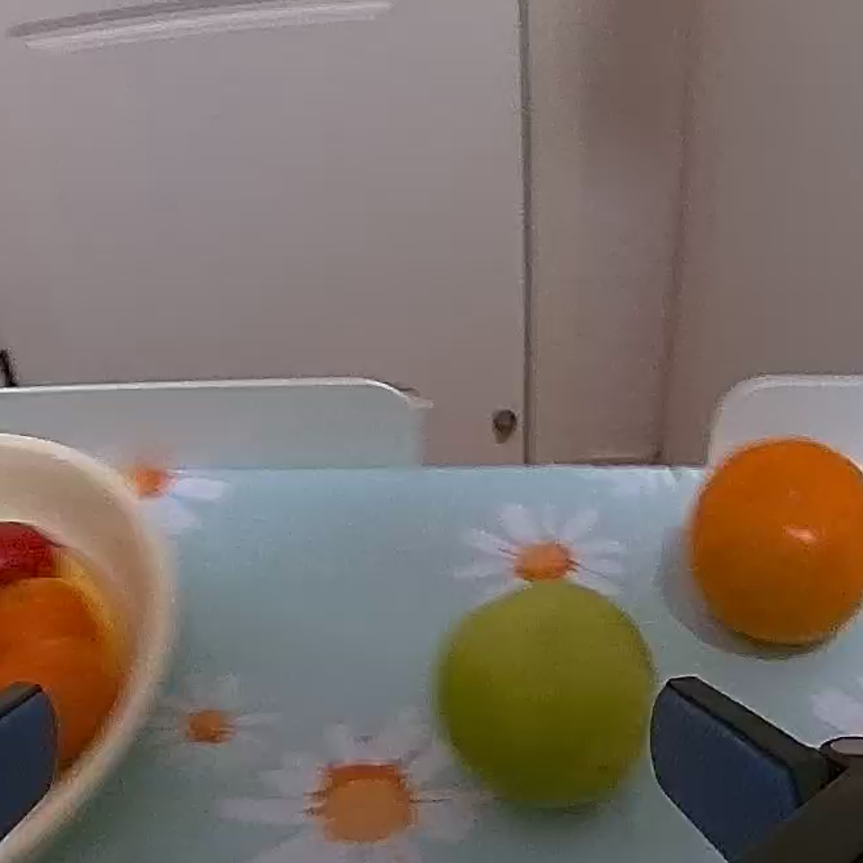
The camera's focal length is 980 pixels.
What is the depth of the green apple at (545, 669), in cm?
23.7
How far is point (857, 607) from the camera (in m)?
0.26
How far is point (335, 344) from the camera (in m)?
1.34
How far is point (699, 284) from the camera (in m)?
1.10
